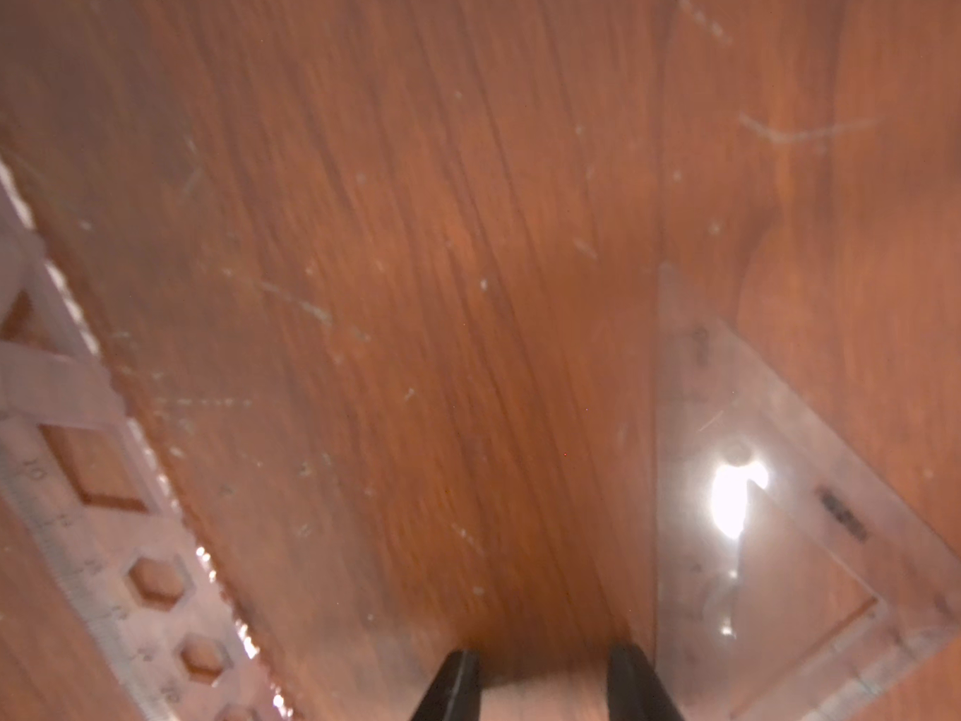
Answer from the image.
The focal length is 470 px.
* **Euclidean distance to the straight ruler at (x=49, y=501) from fingertips:** 0.105 meters
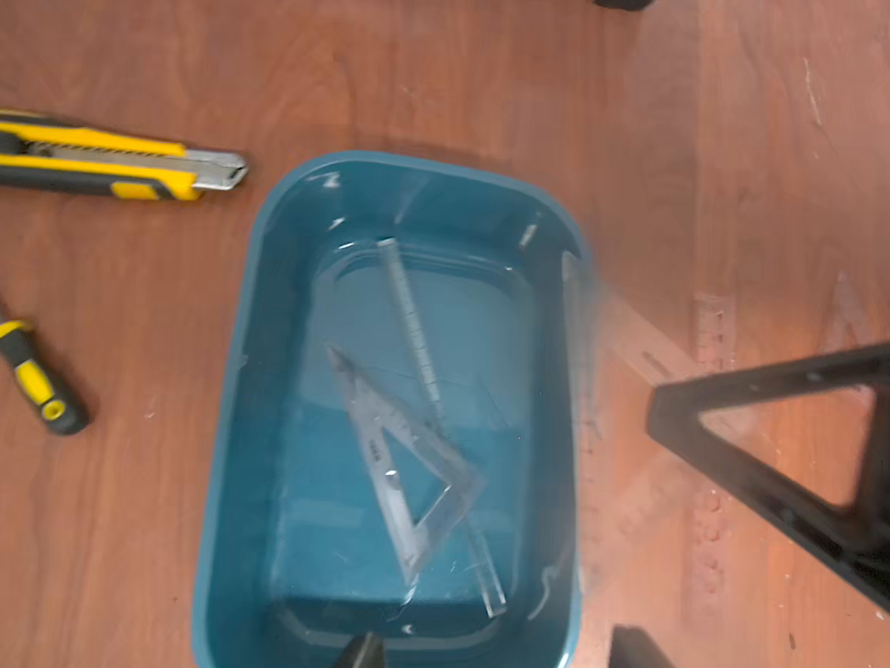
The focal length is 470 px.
* **Euclidean distance to the black-and-yellow screwdriver at (x=29, y=374) from fingertips:** 0.281 meters
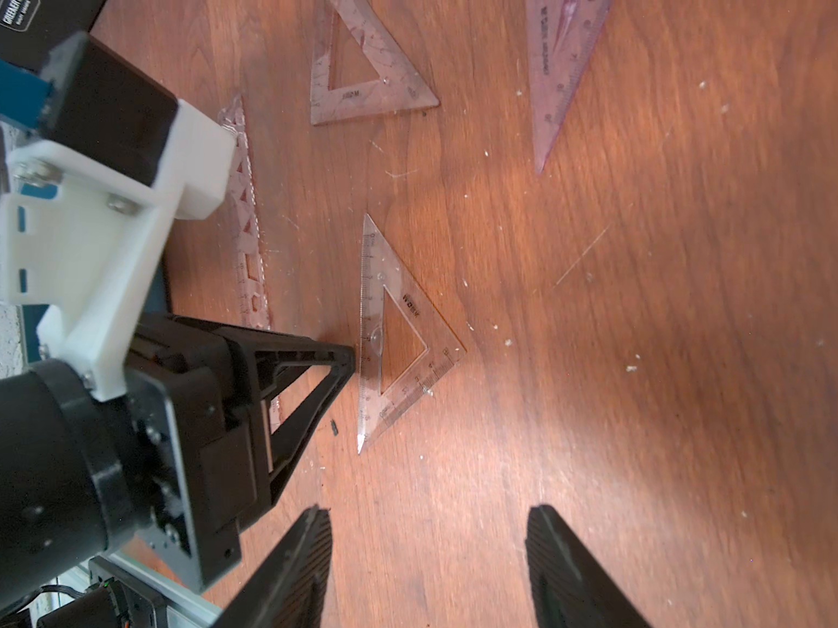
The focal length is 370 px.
* **Euclidean distance to the narrow purple-tinted set square at (x=553, y=85) from fingertips:** 0.142 meters
